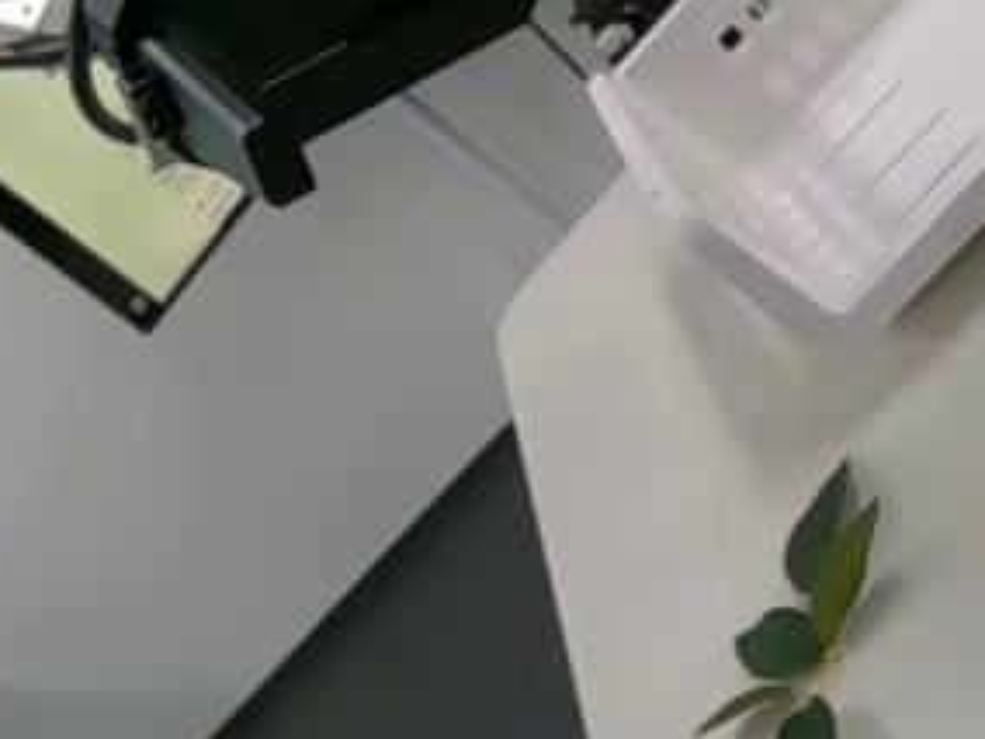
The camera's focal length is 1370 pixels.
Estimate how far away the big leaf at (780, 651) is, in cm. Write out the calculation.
Actual size ≈ 2.7 cm
Edge pixels: (763, 618), (793, 677)
Size in pixels = √((793 - 763)² + (677 - 618)²) = 66 px
Depth = focal length · actual size / size in pixels = 1370 · 2.7 / 66 = 56.0 cm
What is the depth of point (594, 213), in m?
1.045
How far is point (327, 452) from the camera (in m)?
2.680
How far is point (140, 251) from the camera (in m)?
1.938
